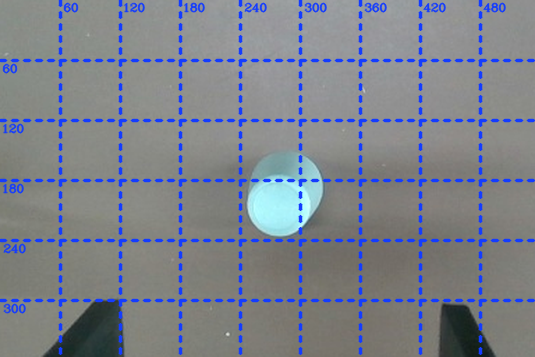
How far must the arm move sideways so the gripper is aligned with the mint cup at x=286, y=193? Left 1.8 centimeters
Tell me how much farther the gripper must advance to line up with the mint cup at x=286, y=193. 30.9 centimeters
